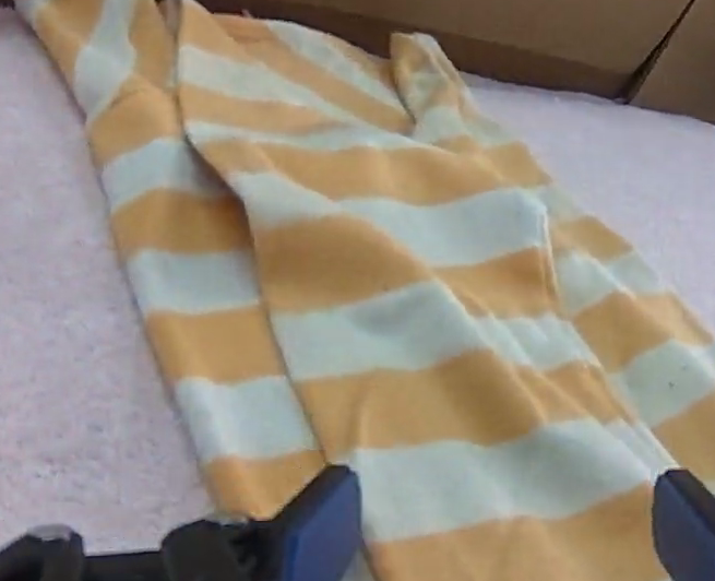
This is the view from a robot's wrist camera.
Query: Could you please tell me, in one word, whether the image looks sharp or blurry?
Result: Blurry
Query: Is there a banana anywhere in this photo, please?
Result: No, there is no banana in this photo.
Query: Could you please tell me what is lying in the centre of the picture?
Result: It is a striped garment with long sleeves.
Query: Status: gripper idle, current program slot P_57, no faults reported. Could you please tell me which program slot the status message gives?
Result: Program slot P_57
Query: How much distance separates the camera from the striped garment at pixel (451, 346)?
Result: Looks like 23 cm.
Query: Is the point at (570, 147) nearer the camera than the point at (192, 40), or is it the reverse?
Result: the point at (192, 40)
